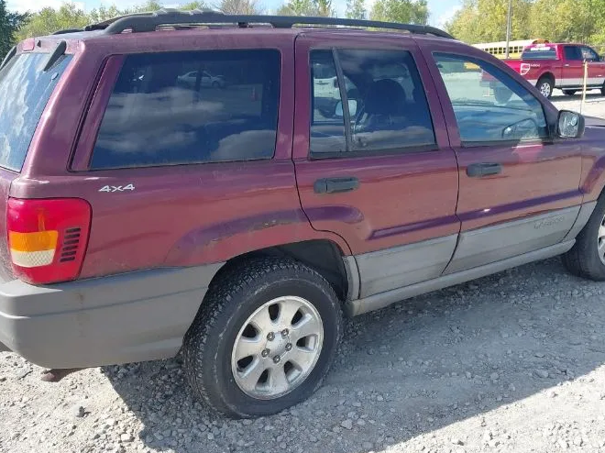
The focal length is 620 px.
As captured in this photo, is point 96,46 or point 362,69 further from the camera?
point 362,69

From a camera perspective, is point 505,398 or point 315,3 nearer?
point 505,398

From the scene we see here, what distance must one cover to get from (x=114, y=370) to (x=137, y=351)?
0.96m

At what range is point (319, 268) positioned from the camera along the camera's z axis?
339 cm

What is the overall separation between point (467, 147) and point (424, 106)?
1.20 ft

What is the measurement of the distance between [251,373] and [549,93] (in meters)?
21.4

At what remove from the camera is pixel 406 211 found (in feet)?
11.1

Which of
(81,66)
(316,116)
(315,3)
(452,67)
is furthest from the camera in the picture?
(315,3)

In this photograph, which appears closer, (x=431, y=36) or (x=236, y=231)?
(x=236, y=231)

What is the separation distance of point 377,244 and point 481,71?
1.46 meters

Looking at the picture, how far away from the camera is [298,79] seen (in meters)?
3.06

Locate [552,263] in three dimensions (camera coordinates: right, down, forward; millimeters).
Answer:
(2064, 306, 5099)

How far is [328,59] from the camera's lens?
3.21 meters

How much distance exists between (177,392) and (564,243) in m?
2.85

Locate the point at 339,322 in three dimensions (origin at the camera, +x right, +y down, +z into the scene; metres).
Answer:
(0.20, 0.51, 3.29)

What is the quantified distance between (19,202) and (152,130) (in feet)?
2.02

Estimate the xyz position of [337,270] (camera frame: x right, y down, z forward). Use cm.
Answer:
(19, 24, 336)

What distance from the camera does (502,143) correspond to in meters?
3.83

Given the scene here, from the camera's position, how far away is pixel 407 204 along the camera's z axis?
3388mm

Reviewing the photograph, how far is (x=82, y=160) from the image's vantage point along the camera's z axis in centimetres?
254

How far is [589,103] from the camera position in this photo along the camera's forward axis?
64.6 ft

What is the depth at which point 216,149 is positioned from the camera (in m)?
2.82

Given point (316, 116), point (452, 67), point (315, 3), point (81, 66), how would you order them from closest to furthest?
1. point (81, 66)
2. point (316, 116)
3. point (452, 67)
4. point (315, 3)
